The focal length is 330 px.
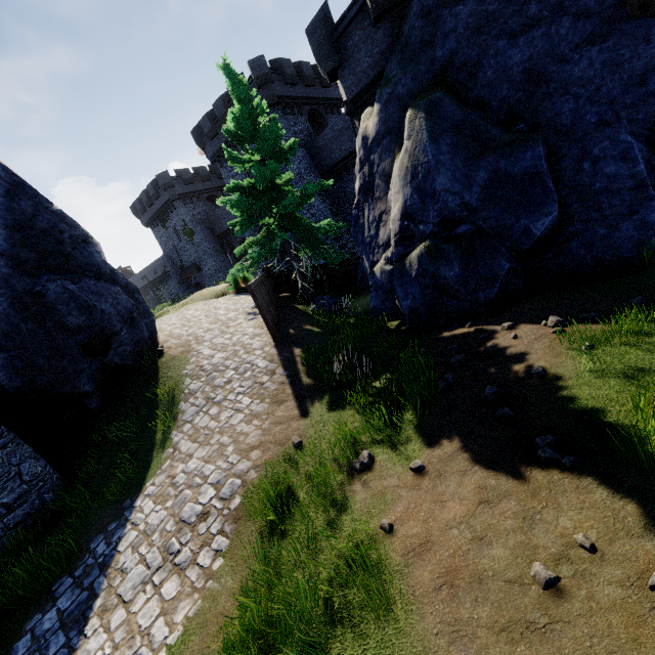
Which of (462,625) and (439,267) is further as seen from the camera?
(439,267)

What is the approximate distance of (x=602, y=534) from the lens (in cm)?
311

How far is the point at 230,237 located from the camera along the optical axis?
4219 centimetres

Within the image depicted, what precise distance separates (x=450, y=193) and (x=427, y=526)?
789 cm

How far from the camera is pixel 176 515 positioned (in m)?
5.65

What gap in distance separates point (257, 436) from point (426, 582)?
4189 millimetres

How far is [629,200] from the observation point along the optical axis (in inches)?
299

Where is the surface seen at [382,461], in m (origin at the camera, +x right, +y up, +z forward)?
(0.88, -2.14, 5.24)

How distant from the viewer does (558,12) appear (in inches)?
314

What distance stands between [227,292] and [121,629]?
1650 centimetres

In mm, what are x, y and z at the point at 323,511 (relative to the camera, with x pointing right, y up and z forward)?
(-52, -2667, 4754)

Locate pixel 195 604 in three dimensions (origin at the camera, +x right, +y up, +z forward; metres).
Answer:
(-1.69, -3.55, 4.20)

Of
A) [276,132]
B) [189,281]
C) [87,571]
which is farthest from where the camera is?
[189,281]

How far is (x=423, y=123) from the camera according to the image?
9234 millimetres

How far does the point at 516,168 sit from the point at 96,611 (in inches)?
472

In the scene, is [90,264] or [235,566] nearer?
[235,566]

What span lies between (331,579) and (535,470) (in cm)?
277

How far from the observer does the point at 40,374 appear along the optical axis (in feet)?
27.7

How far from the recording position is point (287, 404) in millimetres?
7527

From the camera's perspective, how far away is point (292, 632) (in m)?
3.35

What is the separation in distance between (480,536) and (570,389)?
261 centimetres

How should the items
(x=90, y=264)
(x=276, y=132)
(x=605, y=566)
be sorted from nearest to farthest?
(x=605, y=566), (x=90, y=264), (x=276, y=132)

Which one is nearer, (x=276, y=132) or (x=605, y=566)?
(x=605, y=566)
